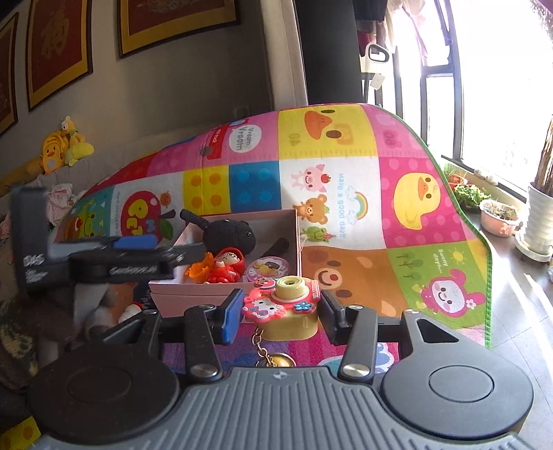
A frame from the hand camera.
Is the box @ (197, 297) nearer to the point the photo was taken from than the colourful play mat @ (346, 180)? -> yes
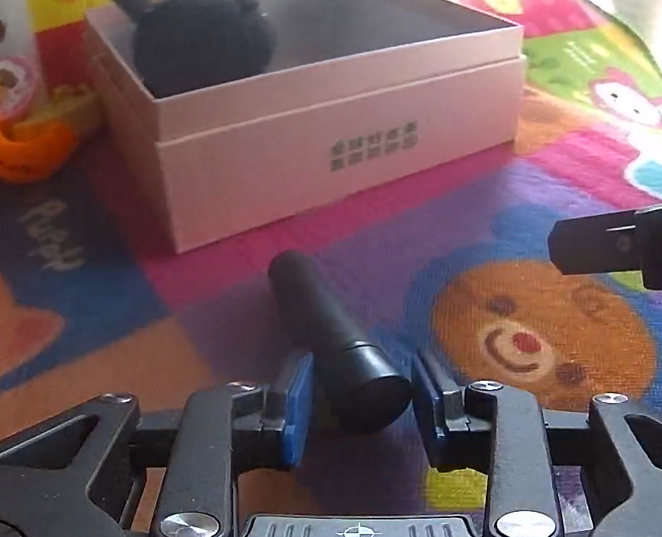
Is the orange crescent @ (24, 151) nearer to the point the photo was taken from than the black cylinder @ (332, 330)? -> no
